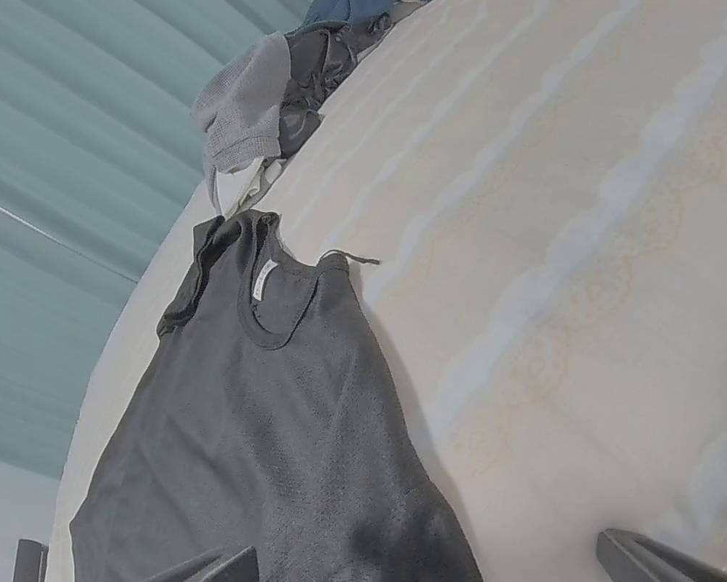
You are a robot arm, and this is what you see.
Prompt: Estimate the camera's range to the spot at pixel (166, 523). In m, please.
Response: Approx. 0.227 m.

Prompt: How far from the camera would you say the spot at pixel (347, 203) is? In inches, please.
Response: Approx. 10.2 in.

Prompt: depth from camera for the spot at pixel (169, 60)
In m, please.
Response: Approx. 1.331 m.

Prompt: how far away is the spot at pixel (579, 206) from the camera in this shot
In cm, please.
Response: Approx. 12.0 cm.

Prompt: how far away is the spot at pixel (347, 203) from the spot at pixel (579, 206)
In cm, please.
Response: Approx. 16.5 cm.

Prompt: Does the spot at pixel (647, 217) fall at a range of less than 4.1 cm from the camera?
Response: No.

